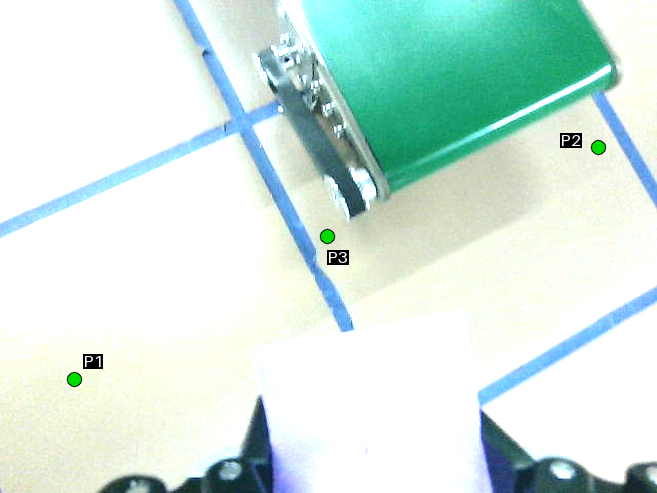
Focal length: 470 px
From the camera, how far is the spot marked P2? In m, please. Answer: Around 0.339 m.
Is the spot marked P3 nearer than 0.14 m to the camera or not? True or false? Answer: False.
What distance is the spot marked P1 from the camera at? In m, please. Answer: Around 0.298 m.
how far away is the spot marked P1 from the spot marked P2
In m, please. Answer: Around 0.388 m.
